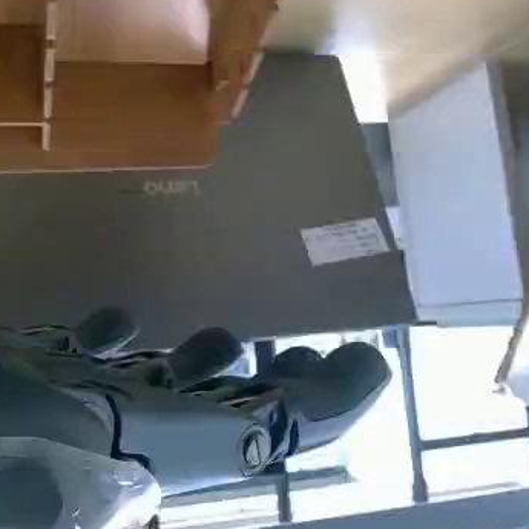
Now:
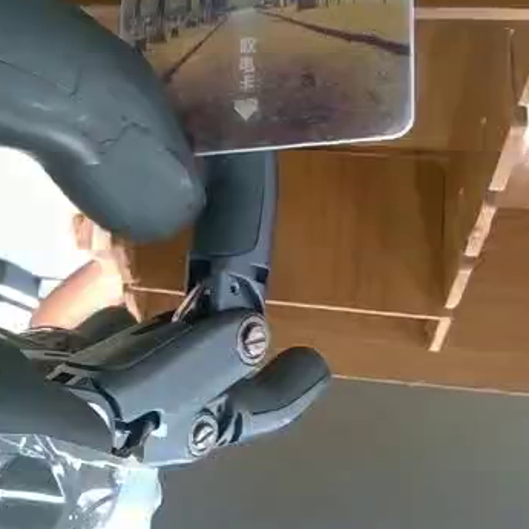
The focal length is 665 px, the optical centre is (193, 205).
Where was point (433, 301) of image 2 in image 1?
[37, 113]
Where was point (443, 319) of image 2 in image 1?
[44, 125]
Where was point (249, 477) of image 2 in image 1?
out of view
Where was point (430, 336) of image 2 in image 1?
[40, 138]
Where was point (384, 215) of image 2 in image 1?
[5, 57]
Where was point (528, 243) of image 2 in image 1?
[117, 73]
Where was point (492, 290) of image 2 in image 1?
[94, 106]
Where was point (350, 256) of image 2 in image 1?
out of view
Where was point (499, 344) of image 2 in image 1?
[98, 140]
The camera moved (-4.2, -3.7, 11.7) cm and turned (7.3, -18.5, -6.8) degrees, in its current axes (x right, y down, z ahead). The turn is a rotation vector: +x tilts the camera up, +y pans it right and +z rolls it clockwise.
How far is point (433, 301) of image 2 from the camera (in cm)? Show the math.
Match in image 1: (37, 113)
Lens distortion: small
With the camera's turn undone = (37, 113) rotated by (-7.3, 18.5, 6.8) degrees = (262, 195)
Shift in x = 262 − 433 = -171 px
Pixels from centre = 262 − 193 = 69 px
Depth = (focal length × move right − pixels from centre × move ahead) ÷ shift = (665 × (-4.2) − 69 × 11.7) ÷ (-171) = (-2793 − 807.3) ÷ (-171) = -3600.3 ÷ (-171) = 21.1 cm
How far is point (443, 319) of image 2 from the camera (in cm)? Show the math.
Match in image 1: (44, 125)
Lens distortion: small
With the camera's turn undone = (44, 125) rotated by (-7.3, 18.5, 6.8) degrees = (267, 207)
Shift in x = 267 − 443 = -176 px
Pixels from centre = 267 − 193 = 74 px
Depth = (focal length × move right − pixels from centre × move ahead) ÷ shift = (665 × (-4.2) − 74 × 11.7) ÷ (-176) = (-2793 − 865.8) ÷ (-176) = -3658.8 ÷ (-176) = 20.8 cm
